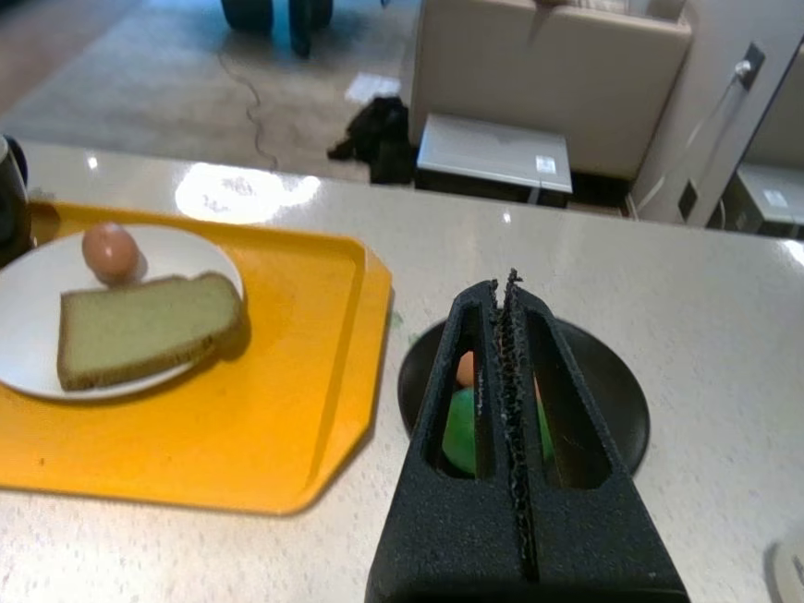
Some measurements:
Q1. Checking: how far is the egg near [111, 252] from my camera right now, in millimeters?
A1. 492 mm

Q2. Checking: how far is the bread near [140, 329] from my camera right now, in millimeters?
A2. 457 mm

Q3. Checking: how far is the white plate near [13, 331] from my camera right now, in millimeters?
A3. 453 mm

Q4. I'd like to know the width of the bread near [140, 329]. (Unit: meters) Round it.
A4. 0.13 m

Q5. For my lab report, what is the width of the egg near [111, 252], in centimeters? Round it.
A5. 4 cm

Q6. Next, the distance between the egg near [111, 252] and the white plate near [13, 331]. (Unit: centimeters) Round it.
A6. 9 cm

